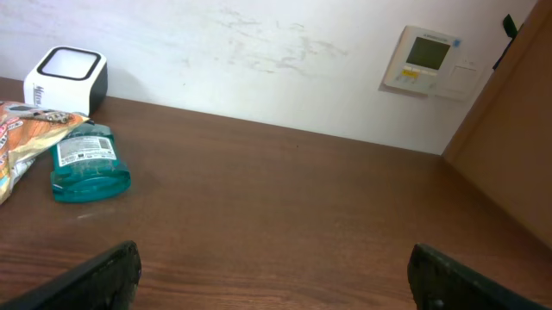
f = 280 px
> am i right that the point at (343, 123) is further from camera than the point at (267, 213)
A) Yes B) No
A)
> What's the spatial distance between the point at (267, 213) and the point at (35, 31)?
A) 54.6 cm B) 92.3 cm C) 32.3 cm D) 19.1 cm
A)
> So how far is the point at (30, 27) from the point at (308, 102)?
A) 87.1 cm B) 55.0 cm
B)
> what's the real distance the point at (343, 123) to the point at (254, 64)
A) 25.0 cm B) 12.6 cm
A)
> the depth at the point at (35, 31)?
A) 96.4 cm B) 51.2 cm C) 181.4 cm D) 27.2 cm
B)
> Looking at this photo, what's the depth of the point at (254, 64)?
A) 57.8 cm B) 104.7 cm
A)
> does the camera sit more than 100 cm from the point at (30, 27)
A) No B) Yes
A)
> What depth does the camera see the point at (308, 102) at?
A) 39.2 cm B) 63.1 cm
B)
